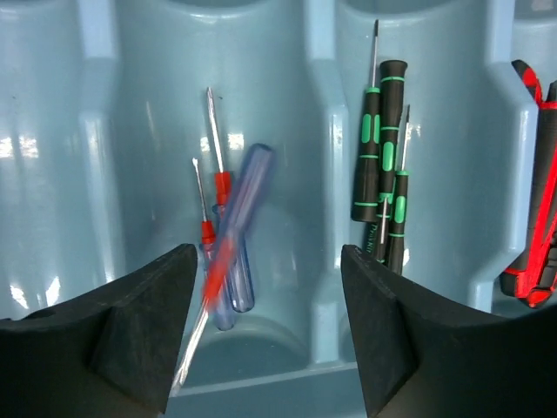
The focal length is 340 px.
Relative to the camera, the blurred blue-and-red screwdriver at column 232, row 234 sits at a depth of 9.1 inches.
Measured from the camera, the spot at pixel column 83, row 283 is 9.1 inches away.
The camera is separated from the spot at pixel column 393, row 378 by 3.1 inches.
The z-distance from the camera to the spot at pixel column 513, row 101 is 8.0 inches.
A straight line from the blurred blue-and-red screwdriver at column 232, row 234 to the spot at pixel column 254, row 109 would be 3.4 inches long.
